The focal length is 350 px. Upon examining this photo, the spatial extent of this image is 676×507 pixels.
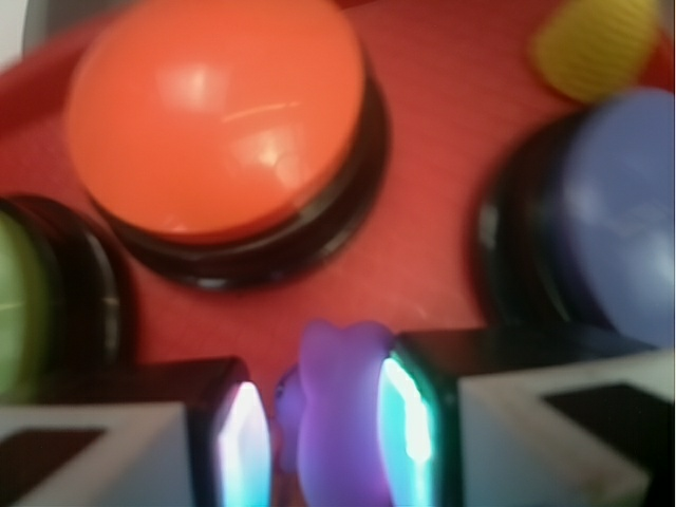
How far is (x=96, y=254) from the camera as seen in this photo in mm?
92

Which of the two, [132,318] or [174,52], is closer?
[174,52]

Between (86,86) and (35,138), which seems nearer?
(86,86)

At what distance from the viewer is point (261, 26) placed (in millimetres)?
76

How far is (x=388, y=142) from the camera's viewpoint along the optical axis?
0.09 m

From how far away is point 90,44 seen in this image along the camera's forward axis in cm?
10.6

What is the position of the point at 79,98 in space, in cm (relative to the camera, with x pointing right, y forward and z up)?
(-5.6, 7.6, 3.7)

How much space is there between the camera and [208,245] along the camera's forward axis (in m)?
0.08

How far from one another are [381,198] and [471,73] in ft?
0.17

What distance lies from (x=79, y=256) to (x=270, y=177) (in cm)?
5.8

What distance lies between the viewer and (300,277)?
9.9cm

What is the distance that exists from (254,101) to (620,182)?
0.08 metres

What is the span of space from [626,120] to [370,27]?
0.270 ft

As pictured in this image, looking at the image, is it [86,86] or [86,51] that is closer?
[86,86]

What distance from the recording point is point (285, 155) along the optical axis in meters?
0.07

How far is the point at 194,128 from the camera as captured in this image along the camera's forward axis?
0.237 feet

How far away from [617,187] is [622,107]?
0.070 ft

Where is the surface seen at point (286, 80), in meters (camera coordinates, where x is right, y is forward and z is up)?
(-0.007, 0.073, 0.038)

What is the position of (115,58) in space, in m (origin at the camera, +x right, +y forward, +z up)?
(-0.048, 0.077, 0.047)

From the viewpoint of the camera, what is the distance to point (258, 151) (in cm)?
7.1

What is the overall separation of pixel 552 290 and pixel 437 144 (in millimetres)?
55
